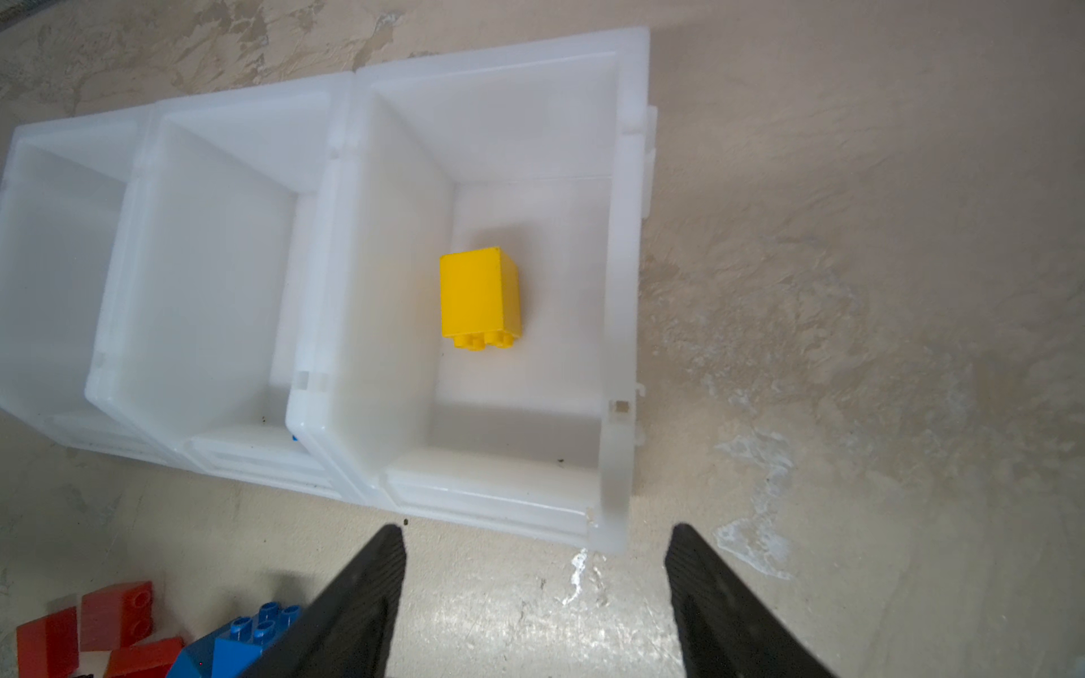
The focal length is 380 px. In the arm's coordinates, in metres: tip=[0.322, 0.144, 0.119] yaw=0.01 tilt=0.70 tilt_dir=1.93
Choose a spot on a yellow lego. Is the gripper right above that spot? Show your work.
Yellow lego: at (480, 276)
Going straight down, the gripper lands at: (574, 498)
Error right in the image: about -0.044 m
Error up in the image: about 0.091 m
Image right, in the arm's axes = (cos(yaw), sin(yaw)) = (cos(0.01), sin(0.01)) = (1.000, 0.010)
Image up, in the arm's axes = (-sin(yaw), cos(yaw)) = (-0.010, 1.000)
Move = error right * image right + error up * image up = -0.044 * (1.000, 0.010) + 0.091 * (-0.010, 1.000) = (-0.045, 0.091) m
Target = tip + move = (0.322, 0.144) + (-0.045, 0.091) = (0.277, 0.235) m
Length of the move = sqrt((-0.045)^2 + 0.091^2) = 0.102 m
Lined up (within 0.02 m)? 0.102 >= 0.02, so no
